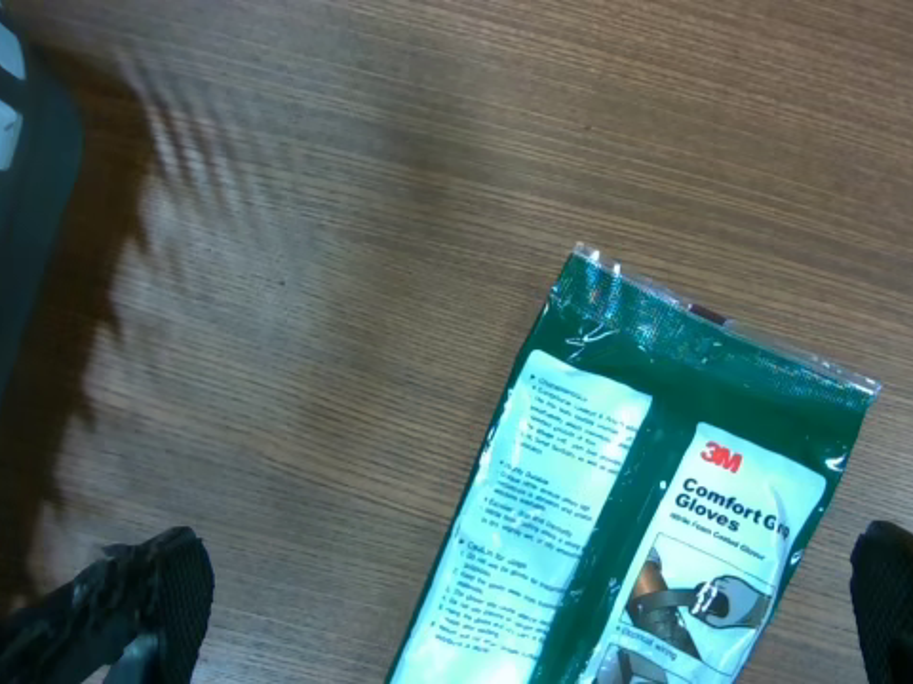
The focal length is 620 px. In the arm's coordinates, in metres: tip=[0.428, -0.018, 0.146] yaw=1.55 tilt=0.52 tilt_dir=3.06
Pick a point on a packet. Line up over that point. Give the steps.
Packet: pixel (676, 426)
Spot straight below the gripper: (515, 453)
Offset right in the image ~ 0.063 m
Offset up in the image ~ 0.011 m
Image right, in the arm's axes = (cos(yaw), sin(yaw)) = (cos(1.55), sin(1.55)) = (0.021, 1.000)
Image up, in the arm's axes = (-sin(yaw), cos(yaw)) = (-1.000, 0.021)
Move = offset right * image right + offset up * image up = 0.063 * (0.021, 1.000) + 0.011 * (-1.000, 0.021) = (-0.010, 0.063) m
Target = tip + move = (0.428, -0.018) + (-0.010, 0.063) = (0.418, 0.045) m
Length of the move = sqrt((-0.010)**2 + 0.063**2) = 0.064 m
Lined up already (within 0.02 m)? 0.064 >= 0.02, so no
